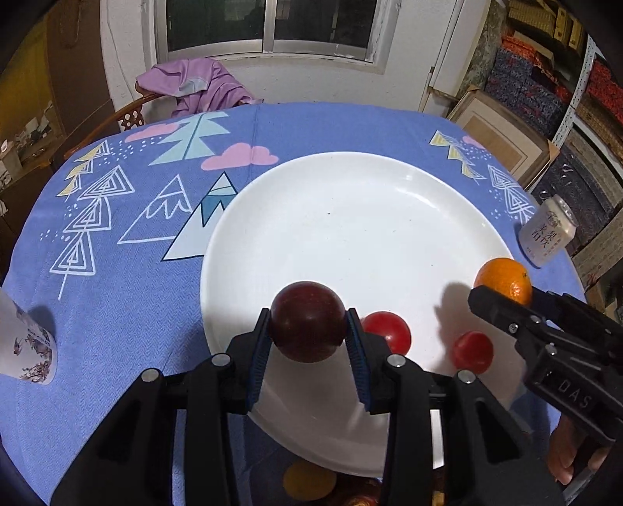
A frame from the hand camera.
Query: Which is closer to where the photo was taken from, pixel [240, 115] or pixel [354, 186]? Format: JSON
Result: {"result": "pixel [354, 186]"}
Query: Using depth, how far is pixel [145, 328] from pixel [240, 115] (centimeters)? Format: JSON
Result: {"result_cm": 30.4}
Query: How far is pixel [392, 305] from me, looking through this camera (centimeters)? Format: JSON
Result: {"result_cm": 16.2}
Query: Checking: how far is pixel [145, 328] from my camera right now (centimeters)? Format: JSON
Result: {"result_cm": 13.7}
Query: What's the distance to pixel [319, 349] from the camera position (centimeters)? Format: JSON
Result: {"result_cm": 10.3}
